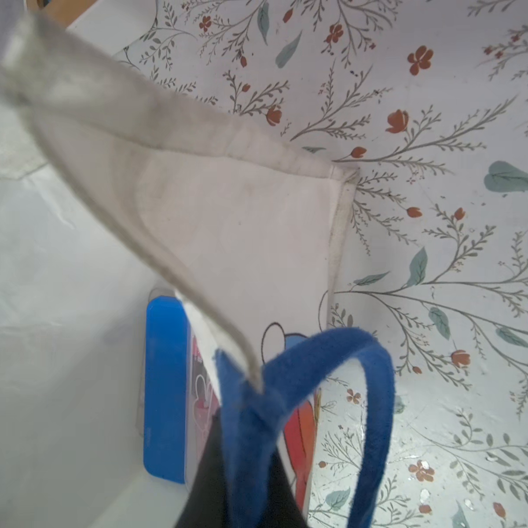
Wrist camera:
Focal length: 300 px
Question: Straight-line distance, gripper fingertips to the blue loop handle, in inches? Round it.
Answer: 1 inch

